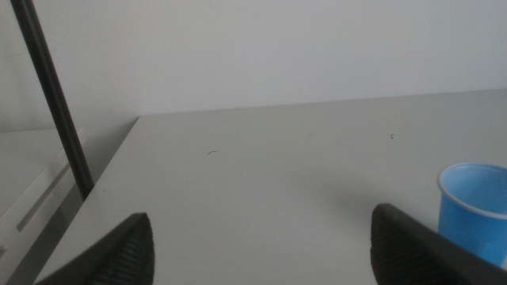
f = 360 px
Sideways move to line up with the dark pole at (55,103), please. Use cm.
left by 23.4 centimetres
